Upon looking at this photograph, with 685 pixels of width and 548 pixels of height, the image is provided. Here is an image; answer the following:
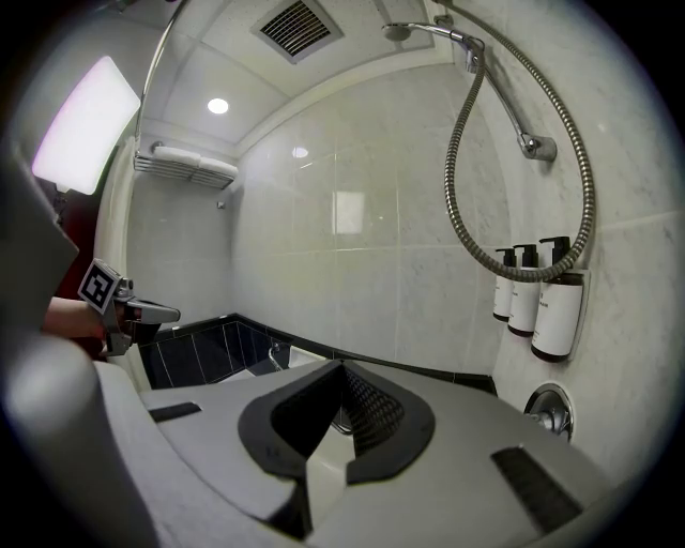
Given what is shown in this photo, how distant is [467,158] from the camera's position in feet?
1.159

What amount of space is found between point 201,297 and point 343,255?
3.319ft

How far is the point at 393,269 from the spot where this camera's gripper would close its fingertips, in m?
0.437

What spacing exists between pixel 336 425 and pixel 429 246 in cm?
87.3

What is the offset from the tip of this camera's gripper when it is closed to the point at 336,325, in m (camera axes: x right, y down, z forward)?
(-0.024, 0.140, 0.523)

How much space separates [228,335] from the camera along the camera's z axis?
1.024 m

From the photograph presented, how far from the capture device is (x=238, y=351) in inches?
42.83

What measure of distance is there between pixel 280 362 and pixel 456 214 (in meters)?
1.028

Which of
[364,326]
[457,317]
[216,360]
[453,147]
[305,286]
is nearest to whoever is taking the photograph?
[453,147]

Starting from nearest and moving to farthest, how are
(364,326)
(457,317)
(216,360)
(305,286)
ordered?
(457,317) < (364,326) < (305,286) < (216,360)

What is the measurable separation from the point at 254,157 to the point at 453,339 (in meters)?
1.420

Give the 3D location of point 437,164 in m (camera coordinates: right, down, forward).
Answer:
(0.288, -0.353, 0.401)

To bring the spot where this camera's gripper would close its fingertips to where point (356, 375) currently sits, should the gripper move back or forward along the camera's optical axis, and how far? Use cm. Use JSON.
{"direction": "back", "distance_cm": 1.9}

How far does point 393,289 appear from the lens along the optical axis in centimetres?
51.0

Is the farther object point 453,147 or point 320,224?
point 320,224

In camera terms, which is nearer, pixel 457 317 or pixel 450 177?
pixel 450 177

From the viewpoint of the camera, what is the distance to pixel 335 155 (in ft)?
1.853

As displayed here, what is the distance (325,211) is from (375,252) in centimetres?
26.1

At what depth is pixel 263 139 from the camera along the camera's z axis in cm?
78.9

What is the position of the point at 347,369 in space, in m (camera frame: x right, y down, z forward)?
(0.002, 0.059, 0.096)

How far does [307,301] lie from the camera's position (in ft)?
2.272

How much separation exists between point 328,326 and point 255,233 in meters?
0.674

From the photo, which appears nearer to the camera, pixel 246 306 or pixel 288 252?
pixel 288 252

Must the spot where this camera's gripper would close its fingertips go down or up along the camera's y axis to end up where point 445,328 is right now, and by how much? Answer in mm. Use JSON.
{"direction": "down", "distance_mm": 102}

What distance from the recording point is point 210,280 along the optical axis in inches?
36.21

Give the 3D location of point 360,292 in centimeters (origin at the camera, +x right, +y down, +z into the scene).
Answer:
(5.6, 5.3, 56.7)

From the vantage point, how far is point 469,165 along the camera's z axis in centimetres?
35.4
